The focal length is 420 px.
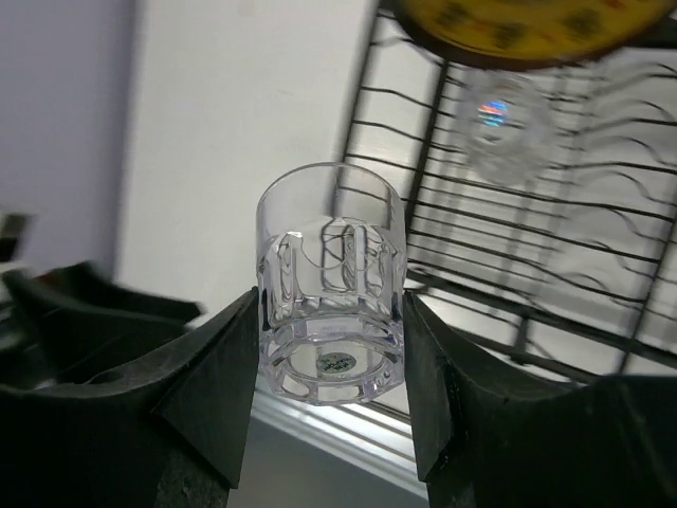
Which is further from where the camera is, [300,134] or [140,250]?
[140,250]

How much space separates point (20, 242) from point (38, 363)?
10.8 centimetres

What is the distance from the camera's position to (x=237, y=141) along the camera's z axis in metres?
0.656

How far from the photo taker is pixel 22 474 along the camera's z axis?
45mm

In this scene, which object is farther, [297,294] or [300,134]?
[300,134]

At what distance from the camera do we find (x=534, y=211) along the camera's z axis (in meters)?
0.452

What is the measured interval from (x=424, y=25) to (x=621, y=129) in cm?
26.5

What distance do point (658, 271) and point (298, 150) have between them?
457 mm

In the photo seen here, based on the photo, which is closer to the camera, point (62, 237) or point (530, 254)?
point (530, 254)

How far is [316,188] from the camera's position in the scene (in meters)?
0.152

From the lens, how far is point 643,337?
1.340ft

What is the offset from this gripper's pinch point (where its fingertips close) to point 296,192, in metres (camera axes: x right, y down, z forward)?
(-0.013, -0.040, 0.004)

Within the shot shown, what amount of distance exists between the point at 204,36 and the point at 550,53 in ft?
1.949

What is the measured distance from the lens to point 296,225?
0.146 m

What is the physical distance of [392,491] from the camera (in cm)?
55.9

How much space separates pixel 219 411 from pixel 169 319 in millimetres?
264

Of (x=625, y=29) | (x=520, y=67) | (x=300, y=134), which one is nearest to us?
(x=625, y=29)

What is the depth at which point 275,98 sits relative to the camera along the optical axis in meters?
0.619

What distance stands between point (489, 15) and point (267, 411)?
602 millimetres

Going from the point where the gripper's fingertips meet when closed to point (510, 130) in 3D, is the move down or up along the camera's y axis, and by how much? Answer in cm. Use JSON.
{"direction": "up", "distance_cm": 8.6}

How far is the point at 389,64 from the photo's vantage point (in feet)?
1.753

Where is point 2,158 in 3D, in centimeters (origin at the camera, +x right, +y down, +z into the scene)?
(-54.1, -14.7, 64.6)

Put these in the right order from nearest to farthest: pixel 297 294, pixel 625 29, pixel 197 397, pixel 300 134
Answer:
pixel 197 397
pixel 297 294
pixel 625 29
pixel 300 134

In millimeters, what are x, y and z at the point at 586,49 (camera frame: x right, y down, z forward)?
(149, -126, 255)

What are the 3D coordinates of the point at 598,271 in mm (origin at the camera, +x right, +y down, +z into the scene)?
(258, 20, 424)

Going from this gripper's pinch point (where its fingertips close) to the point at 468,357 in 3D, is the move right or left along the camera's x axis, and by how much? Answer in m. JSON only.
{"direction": "right", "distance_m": 0.031}

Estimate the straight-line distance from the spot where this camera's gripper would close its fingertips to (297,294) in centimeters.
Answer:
1.5
